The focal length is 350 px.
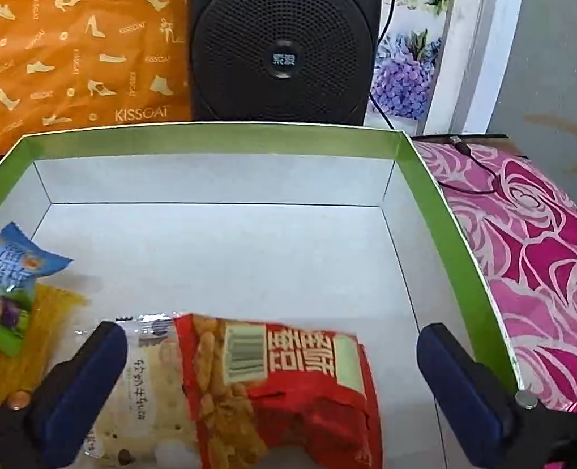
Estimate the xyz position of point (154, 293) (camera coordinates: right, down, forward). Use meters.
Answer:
(-0.080, 0.036, 0.196)

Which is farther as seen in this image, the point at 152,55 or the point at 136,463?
the point at 152,55

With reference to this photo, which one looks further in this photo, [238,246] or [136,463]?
[238,246]

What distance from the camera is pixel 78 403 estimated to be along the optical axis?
6.9 centimetres

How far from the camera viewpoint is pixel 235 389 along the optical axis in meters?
0.121

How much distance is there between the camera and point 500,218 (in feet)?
0.886

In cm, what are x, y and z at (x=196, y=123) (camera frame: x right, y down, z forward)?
(-5.8, -7.1, 20.8)

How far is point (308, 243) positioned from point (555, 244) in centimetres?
23.4

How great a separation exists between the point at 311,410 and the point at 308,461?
0.151 feet

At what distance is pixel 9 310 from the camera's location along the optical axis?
0.408 ft

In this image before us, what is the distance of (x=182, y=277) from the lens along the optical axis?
0.682 feet

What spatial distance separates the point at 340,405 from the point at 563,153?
0.550 metres

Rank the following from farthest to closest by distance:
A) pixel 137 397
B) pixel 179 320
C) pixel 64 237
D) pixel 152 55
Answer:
pixel 152 55 > pixel 64 237 > pixel 179 320 > pixel 137 397

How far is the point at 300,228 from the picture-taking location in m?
0.244

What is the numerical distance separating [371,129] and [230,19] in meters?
0.113

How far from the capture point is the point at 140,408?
5.28 inches

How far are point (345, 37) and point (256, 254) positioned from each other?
150 mm

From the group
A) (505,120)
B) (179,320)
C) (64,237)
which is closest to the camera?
(179,320)

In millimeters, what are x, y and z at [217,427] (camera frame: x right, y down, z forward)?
(-26, 73, 116)

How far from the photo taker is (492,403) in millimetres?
65

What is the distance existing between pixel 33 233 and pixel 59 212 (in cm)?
2.9

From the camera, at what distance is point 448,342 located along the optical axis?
3.66 inches

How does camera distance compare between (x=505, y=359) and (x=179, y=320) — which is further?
(x=179, y=320)
